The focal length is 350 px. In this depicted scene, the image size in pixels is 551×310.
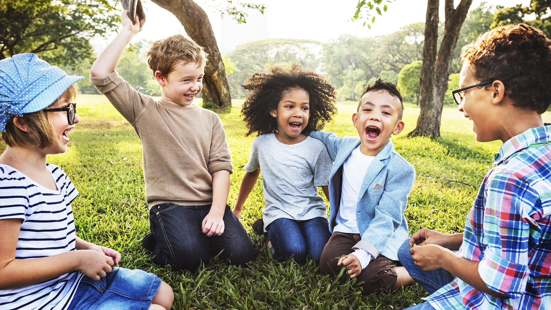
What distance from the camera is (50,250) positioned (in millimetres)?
1479

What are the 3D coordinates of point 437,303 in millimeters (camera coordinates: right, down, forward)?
(693, 633, 1505)

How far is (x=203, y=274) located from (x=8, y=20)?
2225 cm

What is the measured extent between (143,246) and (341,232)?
1461 mm

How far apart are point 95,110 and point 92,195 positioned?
1218 centimetres

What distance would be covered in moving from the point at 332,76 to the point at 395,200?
2459 inches

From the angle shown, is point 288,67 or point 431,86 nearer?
point 288,67

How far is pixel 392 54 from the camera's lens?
52.3m

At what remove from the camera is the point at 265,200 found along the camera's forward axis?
115 inches

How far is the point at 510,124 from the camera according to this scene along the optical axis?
1.48 metres

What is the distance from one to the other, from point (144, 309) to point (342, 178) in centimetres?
161

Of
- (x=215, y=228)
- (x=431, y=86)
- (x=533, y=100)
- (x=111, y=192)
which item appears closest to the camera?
(x=533, y=100)

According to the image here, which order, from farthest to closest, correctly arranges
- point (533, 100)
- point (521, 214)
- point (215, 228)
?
point (215, 228)
point (533, 100)
point (521, 214)

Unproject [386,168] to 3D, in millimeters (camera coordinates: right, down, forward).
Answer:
(763, 90, 2418)

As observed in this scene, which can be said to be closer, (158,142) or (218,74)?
(158,142)

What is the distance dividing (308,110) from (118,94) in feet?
4.85

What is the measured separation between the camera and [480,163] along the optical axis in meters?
5.88

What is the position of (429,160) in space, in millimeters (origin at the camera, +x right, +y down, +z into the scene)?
(2531, 92, 5781)

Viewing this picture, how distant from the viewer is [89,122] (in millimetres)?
10672

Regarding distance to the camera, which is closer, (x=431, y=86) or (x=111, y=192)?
(x=111, y=192)

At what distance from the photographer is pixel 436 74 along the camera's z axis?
7754mm

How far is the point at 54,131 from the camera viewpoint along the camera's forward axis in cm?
152

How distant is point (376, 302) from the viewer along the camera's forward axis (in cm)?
212
